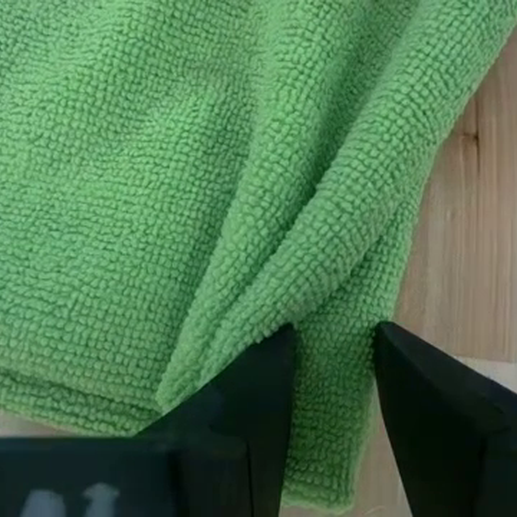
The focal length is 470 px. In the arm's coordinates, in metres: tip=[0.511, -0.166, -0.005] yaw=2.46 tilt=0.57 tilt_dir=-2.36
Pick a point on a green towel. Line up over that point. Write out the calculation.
Green towel: pixel (323, 323)
Where the gripper would land: (326, 345)
Offset right in the picture ≈ 0.000 m
Offset up in the picture ≈ 0.005 m
Picture right, in the arm's axes = (cos(yaw), sin(yaw)) = (cos(2.46), sin(2.46)) = (-0.777, 0.630)
Picture up, in the arm's axes = (-sin(yaw), cos(yaw)) = (-0.630, -0.777)
Move = offset right × picture right + offset up × picture up = 0.000 × (-0.777, 0.630) + 0.005 × (-0.630, -0.777) = (-0.003, -0.004) m
Goal = tip + move = (0.511, -0.166) + (-0.003, -0.004) = (0.508, -0.170) m
Length of the move = √((-0.003)² + (-0.004)²) = 0.005 m
Lined up before moving (within 0.02 m)? 0.005 < 0.02, so yes
